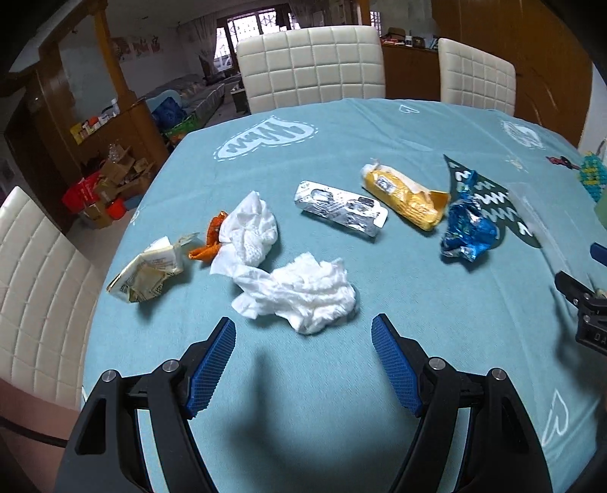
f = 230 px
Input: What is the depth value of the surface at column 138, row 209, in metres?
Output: 0.281 metres.
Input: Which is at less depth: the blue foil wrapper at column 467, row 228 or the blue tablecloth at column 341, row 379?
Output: The blue tablecloth.
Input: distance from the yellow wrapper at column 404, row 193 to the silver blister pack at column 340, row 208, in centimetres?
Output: 6.2 centimetres.
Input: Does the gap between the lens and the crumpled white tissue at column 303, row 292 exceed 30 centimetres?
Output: No.
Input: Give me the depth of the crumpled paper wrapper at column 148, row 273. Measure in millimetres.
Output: 163 millimetres.
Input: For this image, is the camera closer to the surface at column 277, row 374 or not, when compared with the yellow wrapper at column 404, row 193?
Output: Yes.
